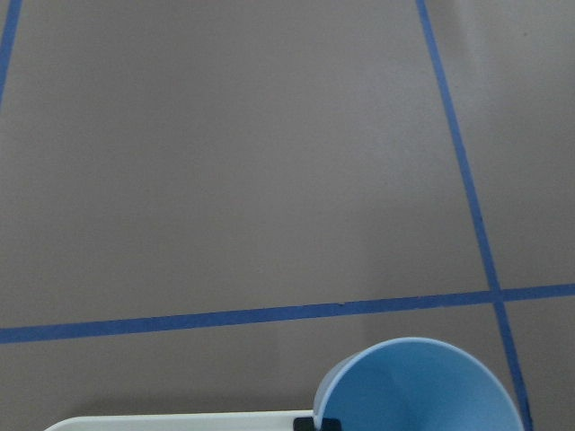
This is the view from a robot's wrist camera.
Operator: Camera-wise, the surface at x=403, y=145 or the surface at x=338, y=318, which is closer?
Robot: The surface at x=338, y=318 is nearer the lens.
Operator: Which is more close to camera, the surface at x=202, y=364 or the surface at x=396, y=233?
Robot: The surface at x=202, y=364 is nearer the lens.
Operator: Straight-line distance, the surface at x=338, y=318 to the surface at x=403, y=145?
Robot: Around 7.1 inches, point to point.
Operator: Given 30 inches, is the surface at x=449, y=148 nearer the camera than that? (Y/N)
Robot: Y
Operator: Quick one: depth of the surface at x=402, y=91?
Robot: Approximately 16.8 inches.
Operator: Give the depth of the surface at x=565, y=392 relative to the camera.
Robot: 13.8 inches from the camera.
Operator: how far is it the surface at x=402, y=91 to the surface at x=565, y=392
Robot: roughly 12.3 inches
